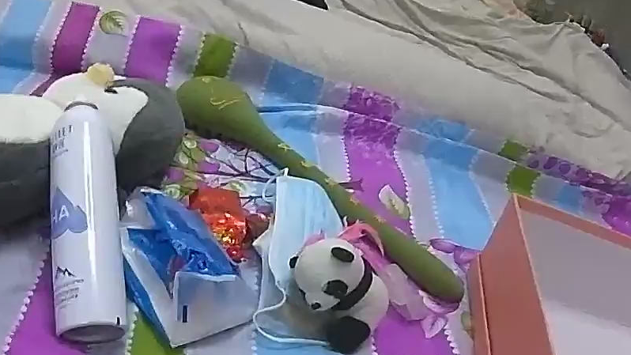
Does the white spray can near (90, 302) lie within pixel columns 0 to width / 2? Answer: Yes.
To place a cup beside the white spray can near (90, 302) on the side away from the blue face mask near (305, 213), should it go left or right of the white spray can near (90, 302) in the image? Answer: Left.
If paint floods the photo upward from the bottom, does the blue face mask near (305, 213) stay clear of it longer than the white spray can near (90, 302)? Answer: Yes.
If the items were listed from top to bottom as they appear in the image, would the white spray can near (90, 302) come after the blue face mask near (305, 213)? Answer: Yes.
